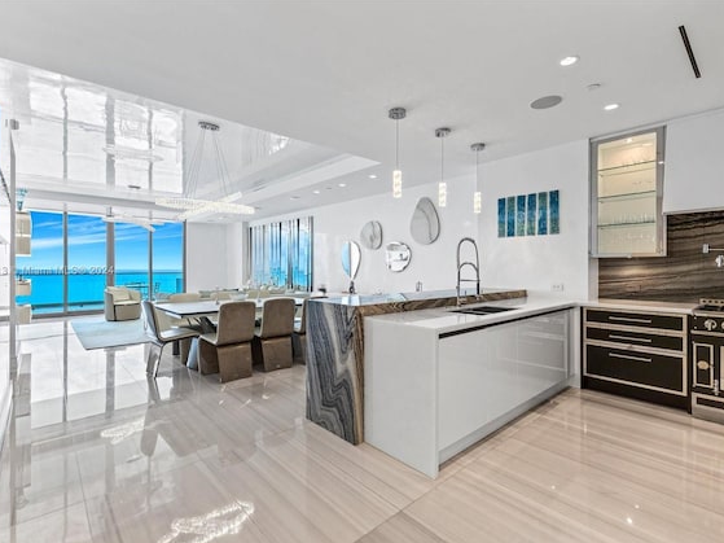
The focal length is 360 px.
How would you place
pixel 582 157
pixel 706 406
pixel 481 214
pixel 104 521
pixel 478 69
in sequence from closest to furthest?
pixel 104 521 → pixel 478 69 → pixel 706 406 → pixel 582 157 → pixel 481 214

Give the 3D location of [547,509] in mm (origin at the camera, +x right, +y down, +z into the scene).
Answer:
(991, 1275, 1949)

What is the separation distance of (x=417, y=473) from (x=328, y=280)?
6155 millimetres

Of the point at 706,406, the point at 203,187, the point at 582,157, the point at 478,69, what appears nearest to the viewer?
the point at 478,69

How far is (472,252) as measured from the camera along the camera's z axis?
5.33 meters

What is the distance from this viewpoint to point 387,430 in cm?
252

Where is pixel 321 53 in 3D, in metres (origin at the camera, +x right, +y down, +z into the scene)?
(-0.25, -1.38, 2.30)

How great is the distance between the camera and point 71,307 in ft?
35.2

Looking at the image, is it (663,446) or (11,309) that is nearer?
(663,446)

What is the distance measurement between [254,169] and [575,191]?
188 inches

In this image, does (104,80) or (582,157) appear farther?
(582,157)

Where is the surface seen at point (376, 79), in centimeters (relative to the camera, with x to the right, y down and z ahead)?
(10, -139, 263)

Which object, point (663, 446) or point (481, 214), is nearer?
point (663, 446)

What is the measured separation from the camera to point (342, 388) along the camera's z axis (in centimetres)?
275

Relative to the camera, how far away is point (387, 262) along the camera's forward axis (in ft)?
22.4

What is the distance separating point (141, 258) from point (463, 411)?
11394 millimetres

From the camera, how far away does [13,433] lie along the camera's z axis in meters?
2.84

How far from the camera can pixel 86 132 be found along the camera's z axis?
4.54 metres

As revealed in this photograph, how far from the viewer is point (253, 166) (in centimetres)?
605

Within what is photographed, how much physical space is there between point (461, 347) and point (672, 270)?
2811 millimetres

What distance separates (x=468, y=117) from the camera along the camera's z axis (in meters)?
3.32

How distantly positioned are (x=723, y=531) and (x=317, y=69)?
11.3ft

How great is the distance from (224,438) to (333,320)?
119 centimetres
